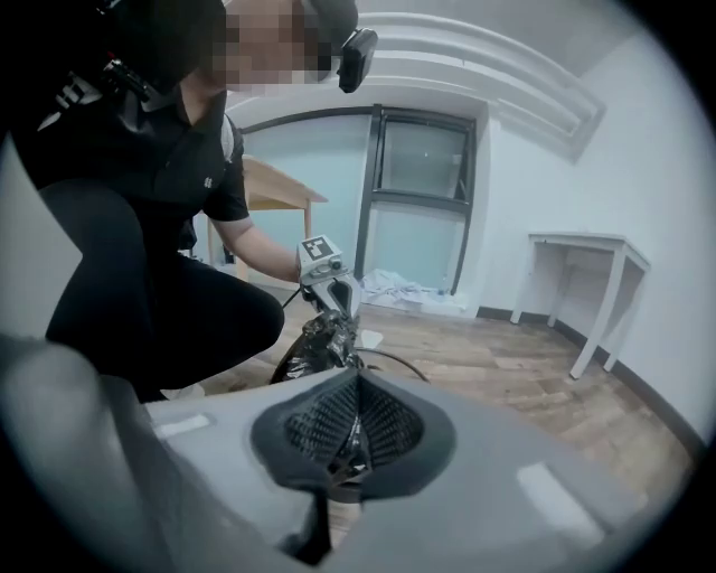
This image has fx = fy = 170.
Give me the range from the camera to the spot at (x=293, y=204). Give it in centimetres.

97.7 centimetres.

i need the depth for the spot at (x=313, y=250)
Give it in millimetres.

340 millimetres.

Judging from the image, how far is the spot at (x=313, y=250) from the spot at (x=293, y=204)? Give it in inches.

33.2 inches.

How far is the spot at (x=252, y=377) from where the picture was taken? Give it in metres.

0.502 metres.

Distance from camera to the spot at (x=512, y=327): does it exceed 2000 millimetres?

No.

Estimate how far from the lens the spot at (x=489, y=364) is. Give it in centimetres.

68.0 centimetres.

